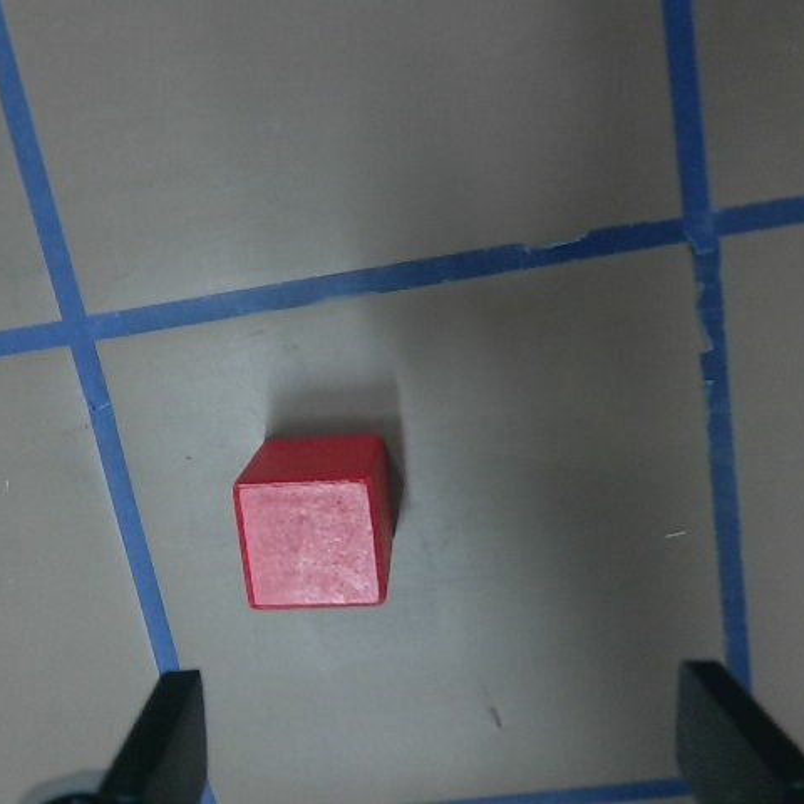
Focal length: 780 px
the red block left/right of gripper	Left
distance from camera to the red block	262 mm
wrist-cam vertical offset from the tool axis to the red block	Up by 15 mm
